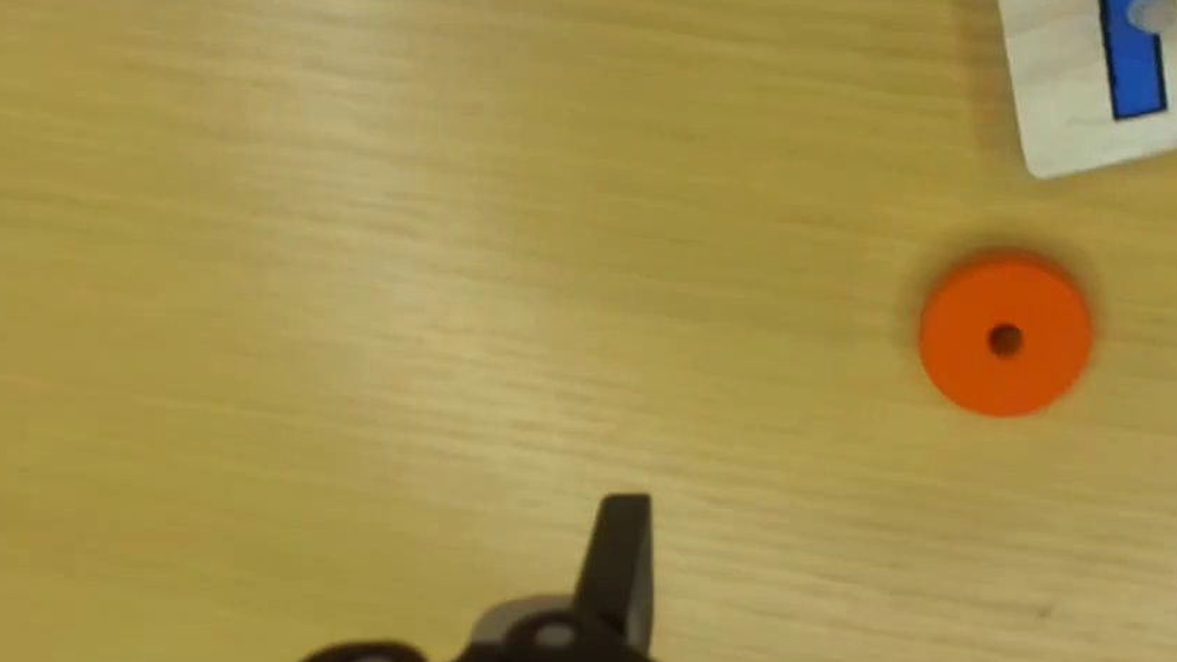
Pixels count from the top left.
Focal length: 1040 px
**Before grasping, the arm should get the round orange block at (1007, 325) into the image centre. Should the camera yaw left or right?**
right

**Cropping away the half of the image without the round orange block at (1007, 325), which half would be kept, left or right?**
right

